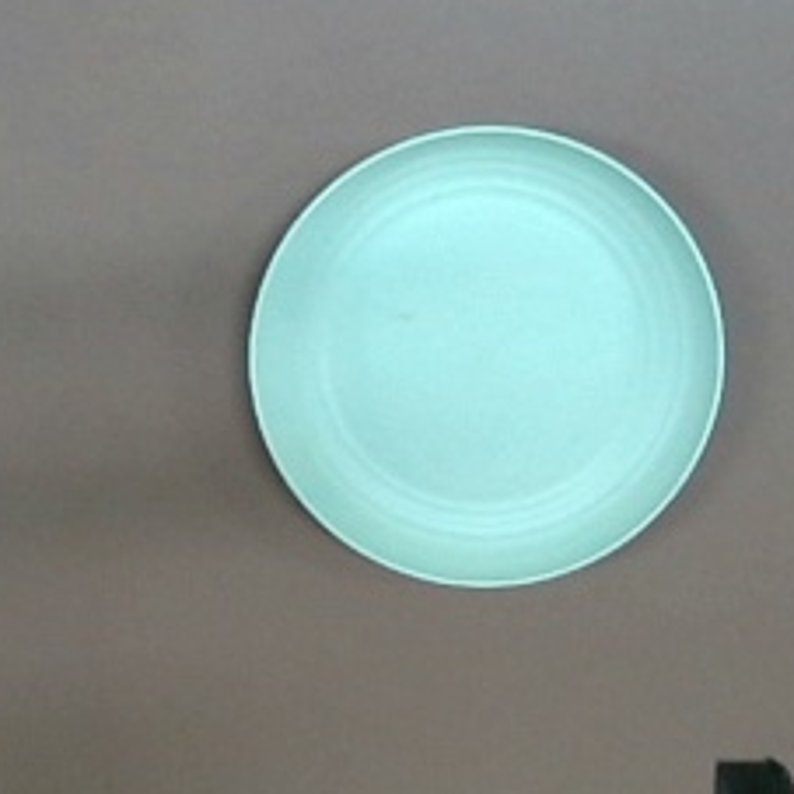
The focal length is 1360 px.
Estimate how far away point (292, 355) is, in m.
0.656
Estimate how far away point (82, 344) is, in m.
0.672
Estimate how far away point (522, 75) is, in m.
0.641
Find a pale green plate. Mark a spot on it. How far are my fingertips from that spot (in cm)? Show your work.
Where the fingertips would meet: pixel (318, 788), depth ≈ 16.4 cm
Pale green plate: pixel (487, 341), depth ≈ 66.1 cm
Ahead = object depth - fingertip depth = 66.1 - 16.4 = 49.7 cm
Right of the fingertips ≈ 5.0 cm
Down from the fingertips ≈ -3.8 cm
Distance = √(ahead² + right² + down²) = √(49.7² + 5.0² + (-3.8)²) = 50.1 cm
